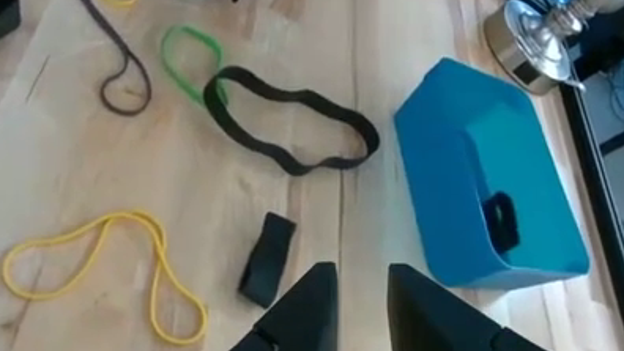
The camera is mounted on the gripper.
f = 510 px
The surface at (2, 235) lies at roughly 9.8 inches from the camera.
Seen from the camera, of the surface at (426, 27) and the surface at (170, 318) the further one is the surface at (426, 27).
The surface at (399, 241) has a depth from the camera of 15.6 inches.
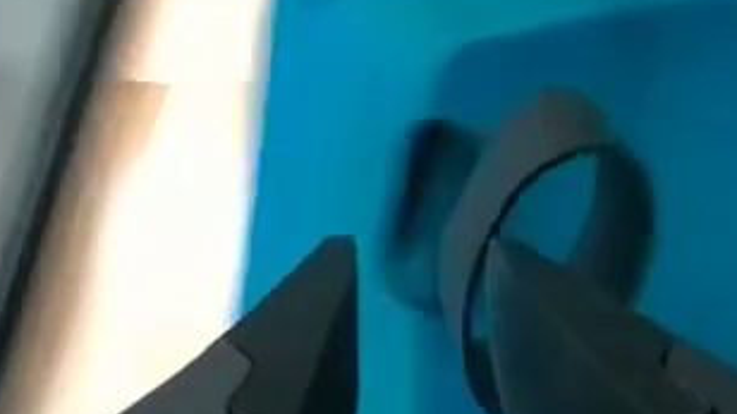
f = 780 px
The surface at (137, 173) lies at roughly 12.6 inches from the camera.
Seen from the camera, of the surface at (391, 338) and the surface at (187, 111) the further one is the surface at (187, 111).
The surface at (470, 32) has a depth from the camera of 9.3 inches.
